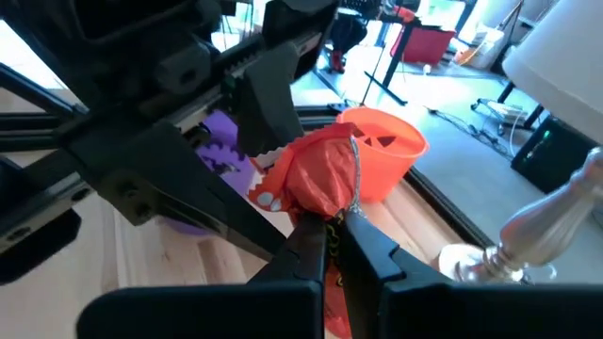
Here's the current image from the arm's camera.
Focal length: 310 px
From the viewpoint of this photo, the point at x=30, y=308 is 29.1 centimeters away.
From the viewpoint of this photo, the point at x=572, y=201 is 30.4 centimeters away.
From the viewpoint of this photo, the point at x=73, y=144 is 9.6 centimeters away.
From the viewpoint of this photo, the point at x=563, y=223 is 31.1 centimeters away.
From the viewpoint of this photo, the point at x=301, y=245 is 7.6 centimeters away.
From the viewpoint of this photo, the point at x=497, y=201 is 233.6 centimeters away.
